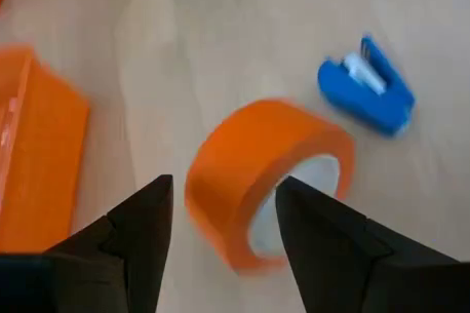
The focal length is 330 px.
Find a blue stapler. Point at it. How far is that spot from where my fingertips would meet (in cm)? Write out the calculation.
Where the fingertips would meet: pixel (223, 189), depth ≈ 11.0 cm
Blue stapler: pixel (365, 98), depth ≈ 12.8 cm
Forward = object depth - fingertip depth = 12.8 - 11.0 = 1.8 cm
Right of the fingertips ≈ 5.7 cm
Down from the fingertips ≈ -3.2 cm
Total distance = sqrt(forward^2 + right^2 + down^2) = sqrt(1.8^2 + 5.7^2 + (-3.2)^2) = 6.8 cm
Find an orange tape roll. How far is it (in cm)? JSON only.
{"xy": [266, 180], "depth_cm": 10.1}
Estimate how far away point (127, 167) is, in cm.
19.2
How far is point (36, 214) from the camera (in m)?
0.171
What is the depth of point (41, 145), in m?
0.171
